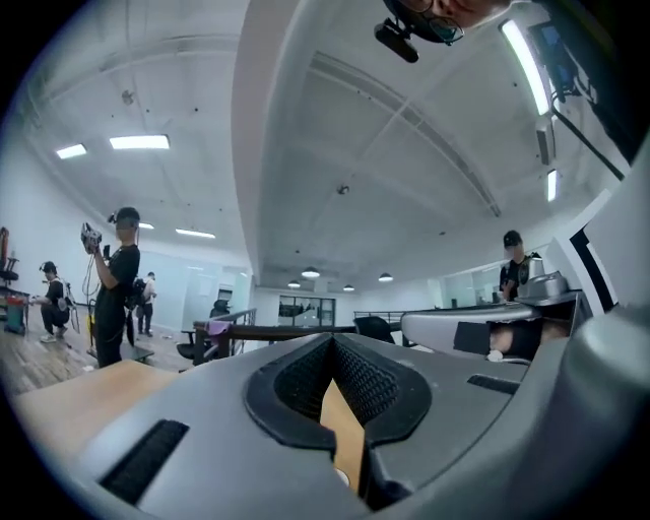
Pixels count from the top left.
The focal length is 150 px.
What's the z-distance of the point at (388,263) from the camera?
560.3 cm
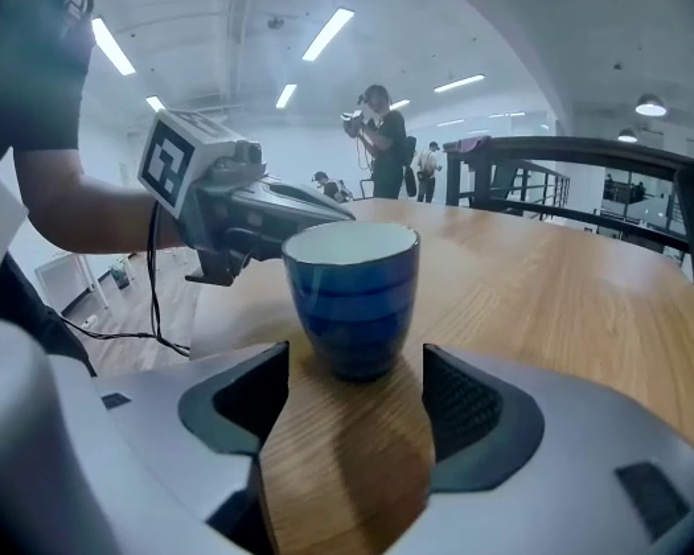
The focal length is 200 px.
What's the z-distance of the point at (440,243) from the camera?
35.4 cm
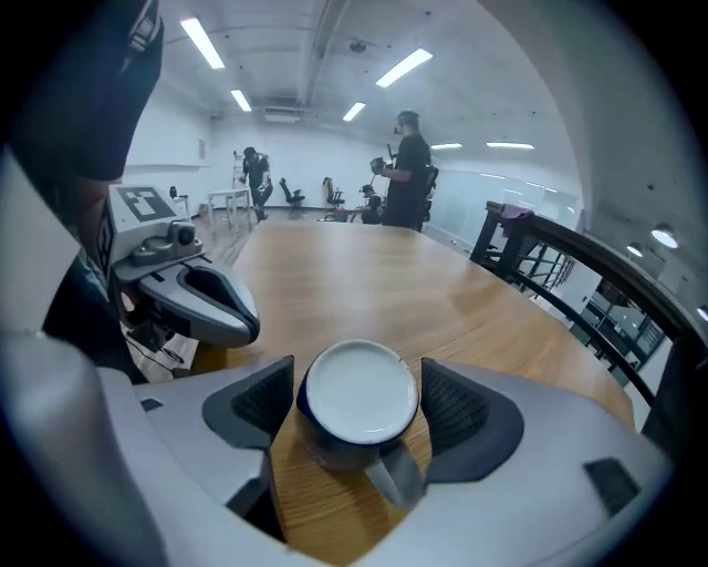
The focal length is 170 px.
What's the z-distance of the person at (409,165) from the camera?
106.6 cm
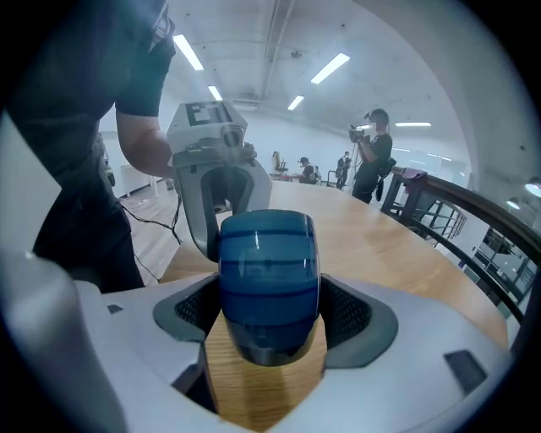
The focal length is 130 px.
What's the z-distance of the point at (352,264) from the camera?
21.4 cm
